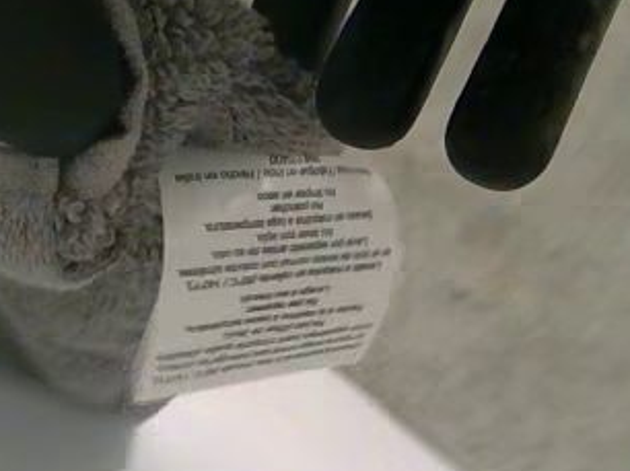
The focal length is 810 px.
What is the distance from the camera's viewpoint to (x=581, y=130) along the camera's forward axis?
576mm

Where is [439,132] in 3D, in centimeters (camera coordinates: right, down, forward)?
(9.0, -7.6, 59.6)

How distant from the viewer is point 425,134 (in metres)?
0.597

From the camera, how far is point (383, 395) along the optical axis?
25.30 inches

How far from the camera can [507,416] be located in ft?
2.058

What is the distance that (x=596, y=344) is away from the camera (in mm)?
604

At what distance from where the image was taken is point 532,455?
62.9 cm

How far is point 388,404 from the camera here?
643 mm

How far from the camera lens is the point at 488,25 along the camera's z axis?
1.870 ft

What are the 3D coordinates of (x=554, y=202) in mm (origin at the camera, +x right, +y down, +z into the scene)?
(169, -24, 589)

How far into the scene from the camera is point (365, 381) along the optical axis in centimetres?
64.3

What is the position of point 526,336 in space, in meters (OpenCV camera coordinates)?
(0.152, 0.072, 0.612)
